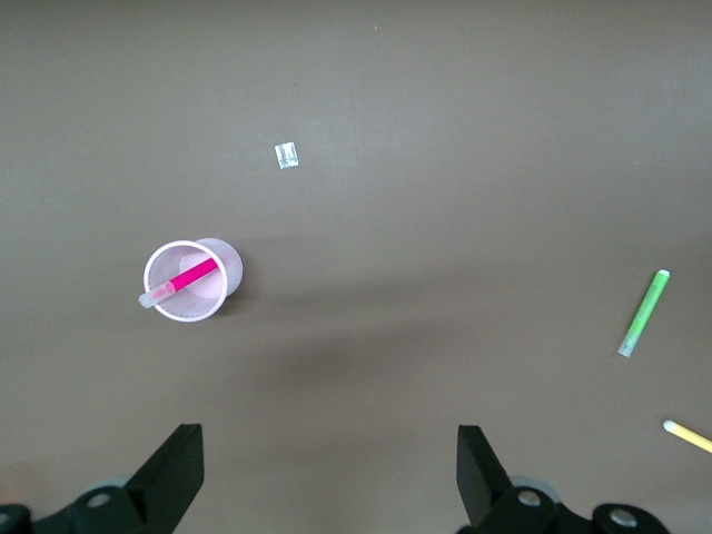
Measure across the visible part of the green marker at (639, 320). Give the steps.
True size ≈ 13.2 cm
Edges: (623, 355), (665, 270)
Apparent size = √((665 - 623)² + (355 - 270)²) = 95 px
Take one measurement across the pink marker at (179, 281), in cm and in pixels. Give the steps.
True size ≈ 9.5 cm
Edges: (141, 304), (214, 261)
Apparent size = √((214 - 141)² + (304 - 261)²) = 85 px
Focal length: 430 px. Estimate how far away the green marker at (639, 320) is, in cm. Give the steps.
Distance from the camera = focal length · true size / apparent size = 430 · 13.2 / 95 = 59.7 cm
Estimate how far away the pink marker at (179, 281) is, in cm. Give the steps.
Distance from the camera = focal length · true size / apparent size = 430 · 9.5 / 85 = 48.1 cm
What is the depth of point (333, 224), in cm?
56.4
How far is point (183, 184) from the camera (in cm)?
54.3
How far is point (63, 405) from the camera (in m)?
0.586
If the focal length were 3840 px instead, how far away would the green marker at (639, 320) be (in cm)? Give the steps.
Distance from the camera = focal length · true size / apparent size = 3840 · 13.2 / 95 = 533.6 cm
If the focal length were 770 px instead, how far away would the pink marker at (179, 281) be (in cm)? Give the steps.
Distance from the camera = focal length · true size / apparent size = 770 · 9.5 / 85 = 86.1 cm
